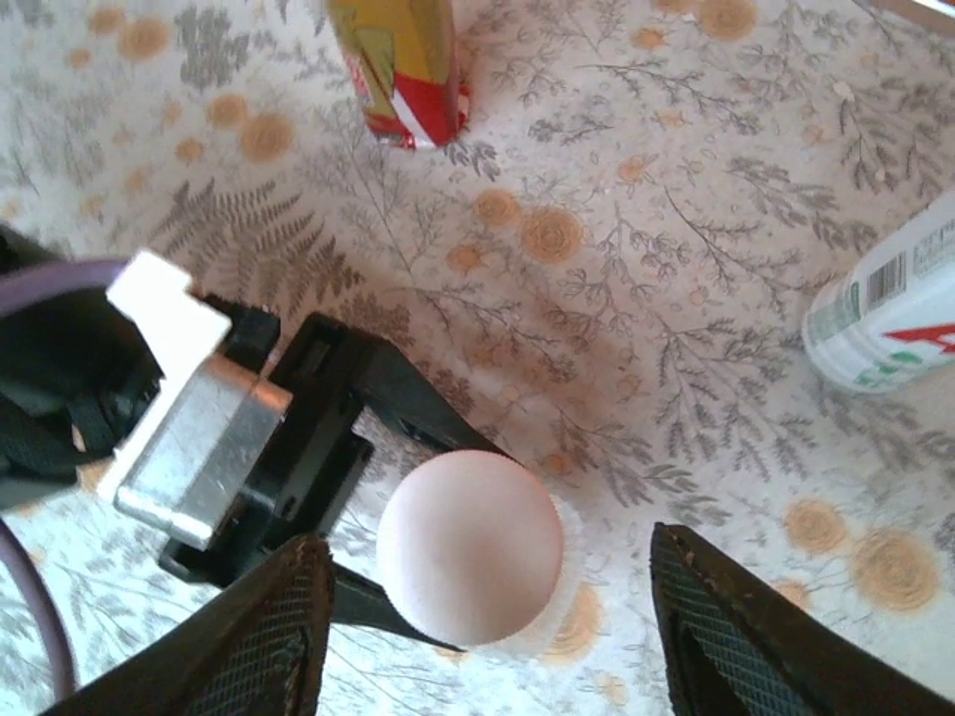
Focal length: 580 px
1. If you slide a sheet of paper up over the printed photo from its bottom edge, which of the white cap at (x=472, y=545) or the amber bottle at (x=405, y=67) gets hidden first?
The white cap.
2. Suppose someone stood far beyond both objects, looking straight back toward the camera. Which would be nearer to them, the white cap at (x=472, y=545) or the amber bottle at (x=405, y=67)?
The amber bottle.
